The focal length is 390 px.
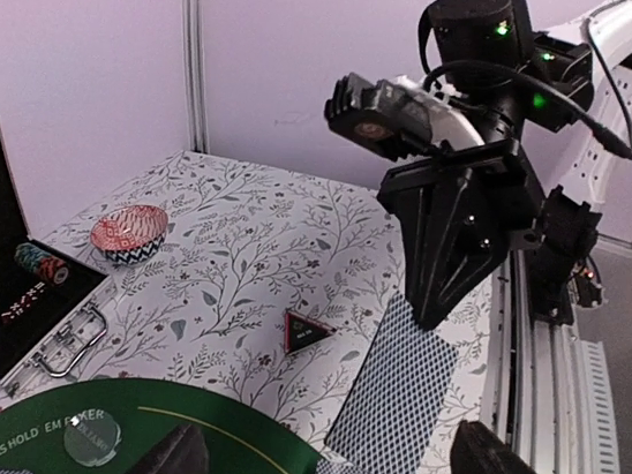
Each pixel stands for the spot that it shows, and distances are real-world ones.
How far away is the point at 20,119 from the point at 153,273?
0.329 meters

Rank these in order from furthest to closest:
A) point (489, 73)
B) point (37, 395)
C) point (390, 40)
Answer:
point (390, 40)
point (37, 395)
point (489, 73)

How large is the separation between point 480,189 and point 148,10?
734 millimetres

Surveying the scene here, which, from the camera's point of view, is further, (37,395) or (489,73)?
(37,395)

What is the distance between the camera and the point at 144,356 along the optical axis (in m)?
0.402

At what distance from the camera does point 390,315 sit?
0.646 feet

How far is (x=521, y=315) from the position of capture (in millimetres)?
481

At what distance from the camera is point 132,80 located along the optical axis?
0.673 meters

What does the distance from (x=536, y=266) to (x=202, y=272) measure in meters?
0.490

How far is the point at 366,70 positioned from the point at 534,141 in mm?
349

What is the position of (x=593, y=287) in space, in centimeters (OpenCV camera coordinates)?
(44.5, 8.0, 52.0)

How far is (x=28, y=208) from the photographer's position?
1.729 ft

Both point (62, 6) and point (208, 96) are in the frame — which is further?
point (208, 96)

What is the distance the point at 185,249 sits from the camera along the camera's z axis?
56.8 centimetres

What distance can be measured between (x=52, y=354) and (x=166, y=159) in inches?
22.08

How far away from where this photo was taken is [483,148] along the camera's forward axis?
0.196 metres

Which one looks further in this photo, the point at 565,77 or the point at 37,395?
the point at 37,395

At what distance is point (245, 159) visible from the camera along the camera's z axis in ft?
3.015

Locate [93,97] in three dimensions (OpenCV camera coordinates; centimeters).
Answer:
(-39.7, -24.9, 59.7)

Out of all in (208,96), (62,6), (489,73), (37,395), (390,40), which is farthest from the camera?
(208,96)

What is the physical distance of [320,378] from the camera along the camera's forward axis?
39.6 centimetres

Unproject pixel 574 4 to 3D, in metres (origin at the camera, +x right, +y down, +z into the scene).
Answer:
(0.431, -0.396, 0.482)

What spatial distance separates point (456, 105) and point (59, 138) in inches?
24.31
